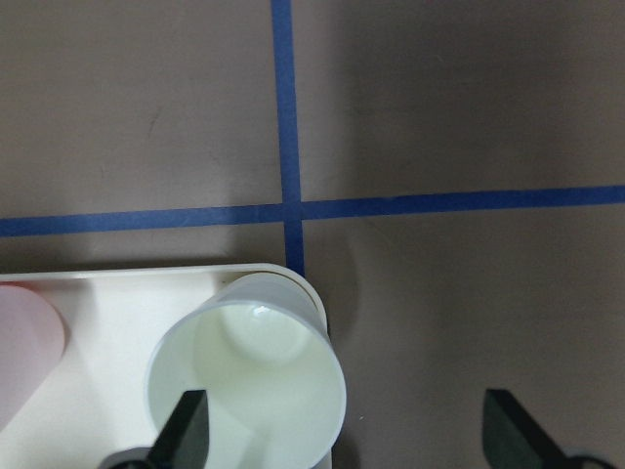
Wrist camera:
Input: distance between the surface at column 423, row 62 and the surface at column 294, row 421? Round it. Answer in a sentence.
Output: Measured point to point, the surface at column 423, row 62 and the surface at column 294, row 421 are 19 cm apart.
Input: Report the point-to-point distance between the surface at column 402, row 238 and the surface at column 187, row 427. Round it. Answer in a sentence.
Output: The real-world distance between the surface at column 402, row 238 and the surface at column 187, row 427 is approximately 16 cm.
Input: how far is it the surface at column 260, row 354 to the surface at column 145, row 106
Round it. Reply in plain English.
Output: Straight-line distance, the surface at column 260, row 354 to the surface at column 145, row 106: 15 cm.
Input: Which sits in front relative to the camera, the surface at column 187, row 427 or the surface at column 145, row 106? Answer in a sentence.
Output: Of the surface at column 145, row 106 and the surface at column 187, row 427, the one nearer the lens is the surface at column 187, row 427.
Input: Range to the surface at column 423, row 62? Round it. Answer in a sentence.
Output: The depth of the surface at column 423, row 62 is 23 cm.
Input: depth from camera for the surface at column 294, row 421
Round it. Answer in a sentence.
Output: In this image, the depth of the surface at column 294, row 421 is roughly 21 cm.
